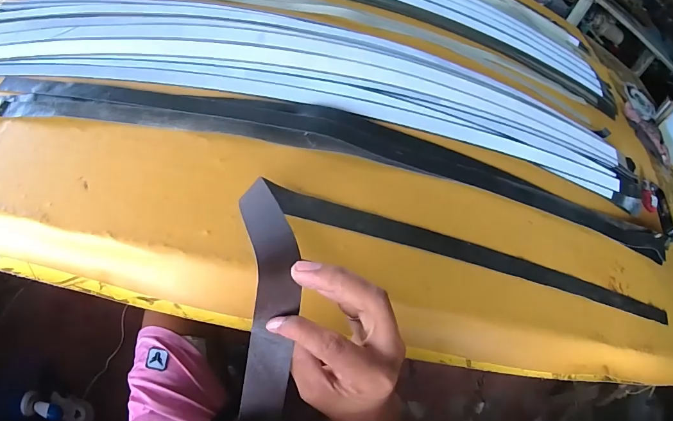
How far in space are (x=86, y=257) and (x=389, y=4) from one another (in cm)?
69.5

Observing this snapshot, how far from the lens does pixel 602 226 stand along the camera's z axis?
60.6 centimetres

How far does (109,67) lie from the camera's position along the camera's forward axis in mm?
459

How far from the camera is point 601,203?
2.059ft

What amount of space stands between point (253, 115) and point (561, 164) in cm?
52.2

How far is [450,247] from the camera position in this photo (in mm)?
478

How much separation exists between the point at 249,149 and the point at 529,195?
423 mm

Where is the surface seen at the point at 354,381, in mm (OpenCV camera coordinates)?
(15, 105, 232)

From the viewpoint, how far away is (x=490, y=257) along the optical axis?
486mm

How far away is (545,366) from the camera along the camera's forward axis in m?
0.47

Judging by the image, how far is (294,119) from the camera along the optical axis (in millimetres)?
501

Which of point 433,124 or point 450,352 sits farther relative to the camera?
point 433,124

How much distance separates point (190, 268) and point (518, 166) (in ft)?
1.66

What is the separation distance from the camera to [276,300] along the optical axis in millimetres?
246

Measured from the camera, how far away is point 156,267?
1.245 feet

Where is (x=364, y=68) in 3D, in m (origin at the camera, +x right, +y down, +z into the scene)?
(0.049, -0.203, 0.546)

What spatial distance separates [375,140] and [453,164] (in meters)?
0.12

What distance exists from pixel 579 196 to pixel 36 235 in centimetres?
81.8

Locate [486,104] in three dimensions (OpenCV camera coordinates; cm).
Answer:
(25.0, -17.4, 59.4)
